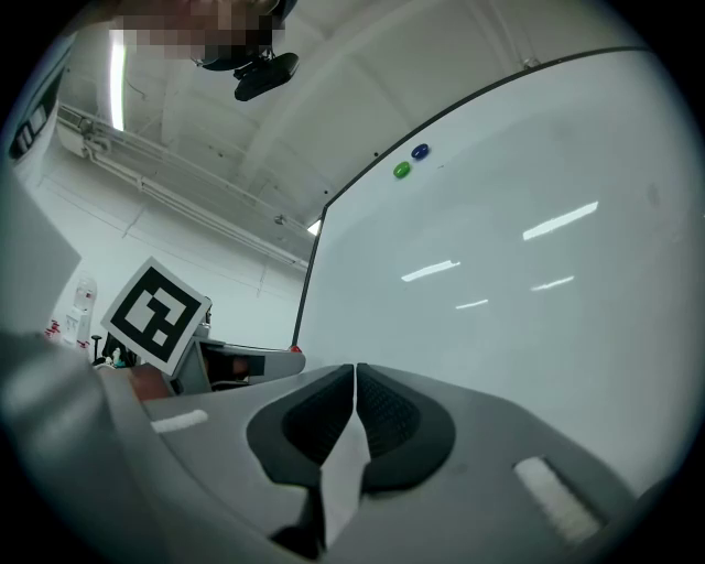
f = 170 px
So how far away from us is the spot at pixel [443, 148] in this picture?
about 173 millimeters

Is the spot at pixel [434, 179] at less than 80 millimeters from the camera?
no

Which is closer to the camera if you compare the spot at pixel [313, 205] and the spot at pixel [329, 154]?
the spot at pixel [329, 154]

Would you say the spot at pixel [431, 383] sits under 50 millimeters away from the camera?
no

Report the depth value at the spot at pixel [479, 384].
about 81 millimeters

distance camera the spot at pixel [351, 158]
about 2053 millimeters

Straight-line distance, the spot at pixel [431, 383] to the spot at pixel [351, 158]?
about 2673 millimeters

